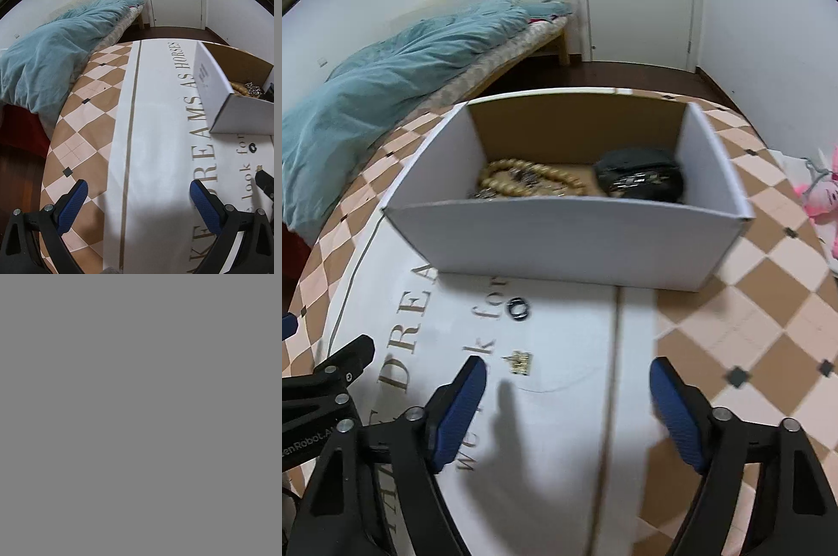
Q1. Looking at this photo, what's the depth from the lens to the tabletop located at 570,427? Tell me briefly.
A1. Estimated at 121 millimeters.

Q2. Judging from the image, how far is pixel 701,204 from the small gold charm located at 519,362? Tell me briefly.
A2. The distance is about 142 millimeters.

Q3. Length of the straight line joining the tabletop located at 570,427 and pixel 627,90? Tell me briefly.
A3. About 405 millimeters.

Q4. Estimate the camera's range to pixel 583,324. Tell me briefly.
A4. Roughly 148 millimeters.

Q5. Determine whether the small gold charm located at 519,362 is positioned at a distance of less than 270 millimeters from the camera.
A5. yes

